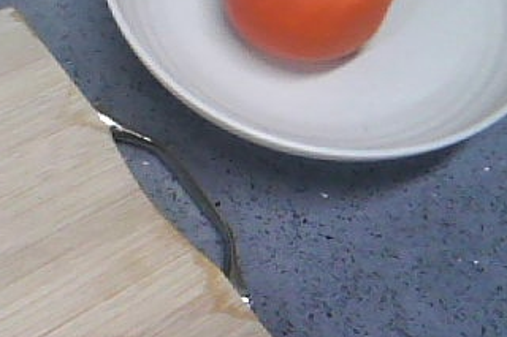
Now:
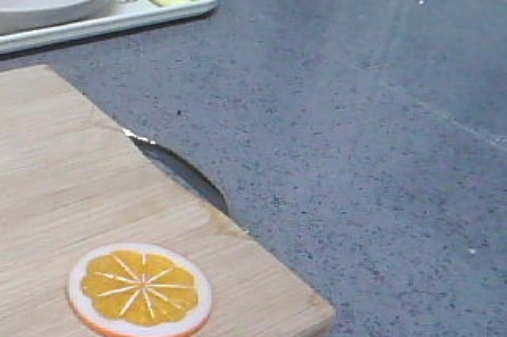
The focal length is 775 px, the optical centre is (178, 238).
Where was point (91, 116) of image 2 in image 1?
[65, 104]
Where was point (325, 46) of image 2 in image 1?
out of view
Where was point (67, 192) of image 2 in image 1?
[30, 250]
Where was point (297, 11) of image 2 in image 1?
out of view
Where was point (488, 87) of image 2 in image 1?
out of view
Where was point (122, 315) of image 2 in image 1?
out of view
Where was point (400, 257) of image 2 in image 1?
[440, 309]
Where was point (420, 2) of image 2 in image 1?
out of view
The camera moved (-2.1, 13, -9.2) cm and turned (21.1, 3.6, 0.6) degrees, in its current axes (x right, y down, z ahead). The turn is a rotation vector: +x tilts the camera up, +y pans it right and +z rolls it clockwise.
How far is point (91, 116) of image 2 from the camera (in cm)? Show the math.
Match in image 1: (65, 104)
Lens distortion: small
Without the rotation = (65, 104) rotated by (-21.1, -3.6, -0.6) degrees = (14, 394)
Disparity in y = 394 − 116 = 278 px
Pixels from centre = 394 − 238 = 156 px
Depth = (focal length × move down − pixels from centre × move ahead) / disparity = (775 × 13 − 156 × (-9.2)) / 278 = (10075 − (-1435.2)) / 278 = 11510.2 / 278 = 41.4 cm
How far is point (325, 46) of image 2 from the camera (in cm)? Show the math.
Match in image 1: out of view, so can't triangulate
Depth by eye ≈ 56.2 cm
